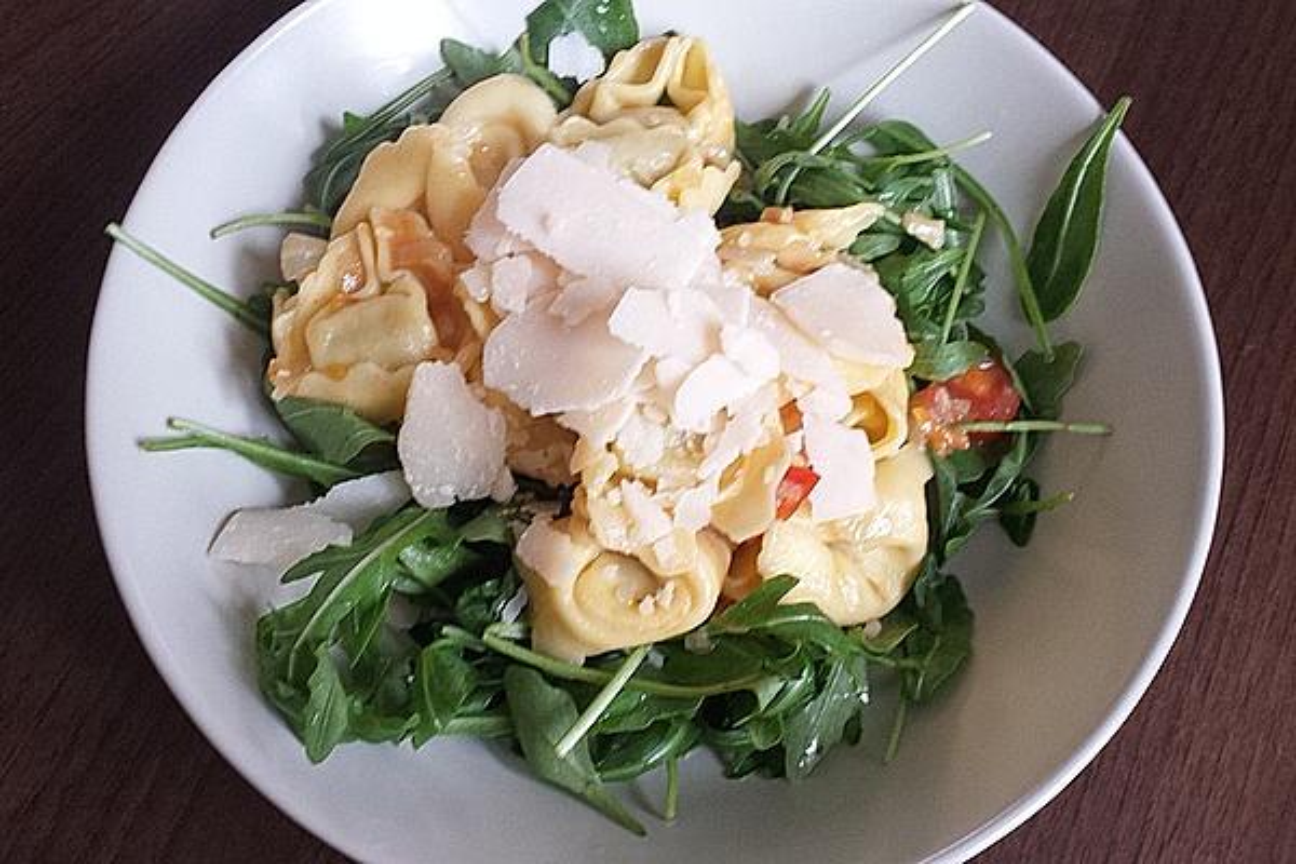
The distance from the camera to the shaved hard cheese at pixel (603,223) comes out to 45.5 cm.
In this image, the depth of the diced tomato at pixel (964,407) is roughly 49.1 cm.
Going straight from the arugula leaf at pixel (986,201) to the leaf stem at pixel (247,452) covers 16.4 cm.
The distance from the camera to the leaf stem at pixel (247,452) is 46.9 cm.
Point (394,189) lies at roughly 48.1 cm from the camera.
